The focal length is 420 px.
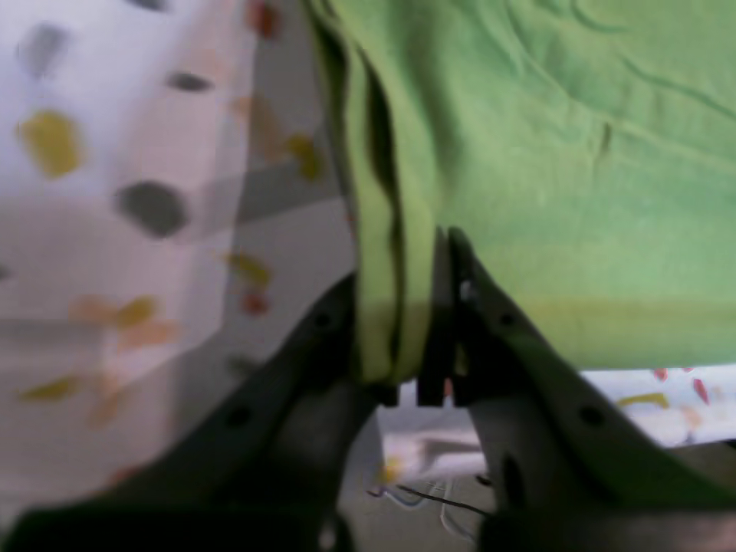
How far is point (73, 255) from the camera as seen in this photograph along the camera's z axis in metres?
0.111

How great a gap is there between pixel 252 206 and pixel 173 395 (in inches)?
2.19

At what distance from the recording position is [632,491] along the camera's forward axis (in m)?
0.048

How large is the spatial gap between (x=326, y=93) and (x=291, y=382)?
79 millimetres

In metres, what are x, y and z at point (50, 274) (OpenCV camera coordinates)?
(-0.076, 0.000, 0.111)

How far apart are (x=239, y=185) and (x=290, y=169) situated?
14 millimetres

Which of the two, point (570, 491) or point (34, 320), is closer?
point (570, 491)

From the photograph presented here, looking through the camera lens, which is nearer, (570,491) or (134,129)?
(570,491)

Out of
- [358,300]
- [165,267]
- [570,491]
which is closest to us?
[570,491]

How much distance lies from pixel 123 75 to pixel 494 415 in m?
0.117

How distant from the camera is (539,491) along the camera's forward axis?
0.209 feet

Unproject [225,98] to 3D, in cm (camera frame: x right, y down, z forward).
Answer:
(-3.7, -4.6, 11.4)

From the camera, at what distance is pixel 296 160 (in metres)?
0.120

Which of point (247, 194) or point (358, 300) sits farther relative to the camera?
point (247, 194)

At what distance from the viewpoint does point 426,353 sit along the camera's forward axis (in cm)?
9.4

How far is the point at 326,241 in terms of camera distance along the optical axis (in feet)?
0.408

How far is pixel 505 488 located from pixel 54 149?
12.6 centimetres

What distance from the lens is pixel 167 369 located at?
119 millimetres

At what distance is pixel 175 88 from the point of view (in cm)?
11.1

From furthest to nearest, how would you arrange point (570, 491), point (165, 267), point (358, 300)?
1. point (165, 267)
2. point (358, 300)
3. point (570, 491)

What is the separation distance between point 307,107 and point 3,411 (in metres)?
0.106

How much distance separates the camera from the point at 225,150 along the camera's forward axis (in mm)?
116

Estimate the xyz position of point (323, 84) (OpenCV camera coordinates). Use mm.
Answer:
(-12, -51, 115)
